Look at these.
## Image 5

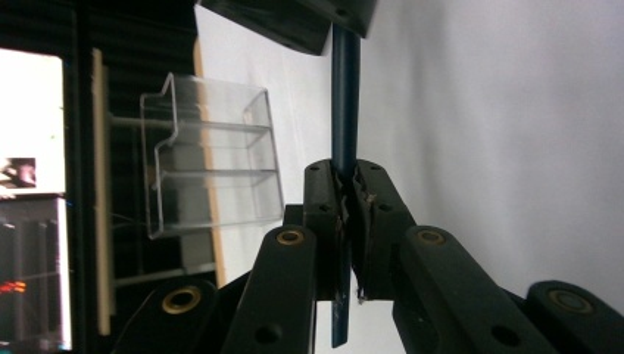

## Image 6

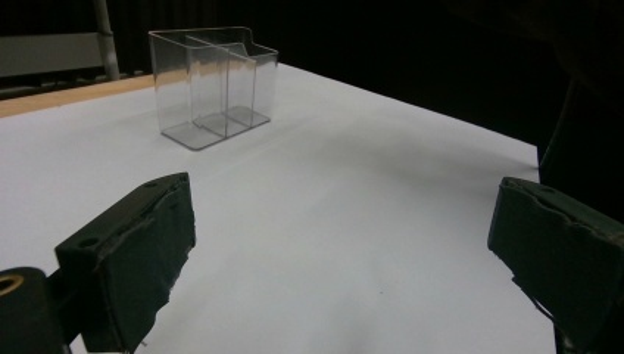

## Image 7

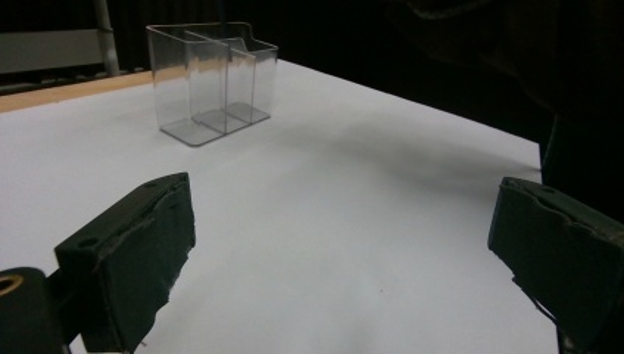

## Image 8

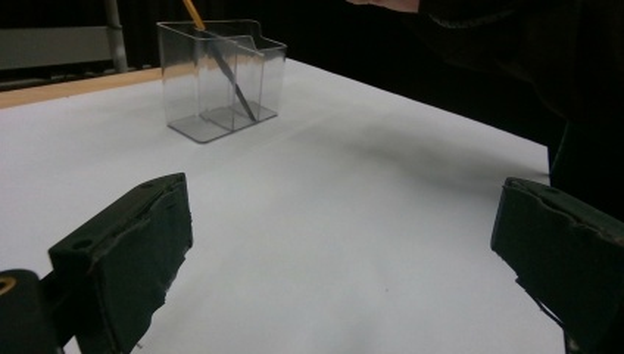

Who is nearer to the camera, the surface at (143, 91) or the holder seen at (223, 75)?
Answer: the holder seen at (223, 75)
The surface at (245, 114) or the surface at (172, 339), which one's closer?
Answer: the surface at (172, 339)
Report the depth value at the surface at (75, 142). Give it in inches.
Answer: around 11.4 in
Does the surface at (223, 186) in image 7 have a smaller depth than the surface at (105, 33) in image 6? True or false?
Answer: true
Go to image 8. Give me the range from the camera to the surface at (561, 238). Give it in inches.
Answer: around 2.7 in
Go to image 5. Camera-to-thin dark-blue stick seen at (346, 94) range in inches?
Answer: around 3.3 in
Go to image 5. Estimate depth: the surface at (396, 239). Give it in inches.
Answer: around 2.7 in
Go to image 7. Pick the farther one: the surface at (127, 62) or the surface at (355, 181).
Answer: the surface at (127, 62)
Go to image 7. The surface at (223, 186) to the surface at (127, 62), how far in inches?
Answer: around 90.7 in
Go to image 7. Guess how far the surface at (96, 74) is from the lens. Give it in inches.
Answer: around 77.6 in
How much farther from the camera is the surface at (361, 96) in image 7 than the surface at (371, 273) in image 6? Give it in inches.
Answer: 12.3 in
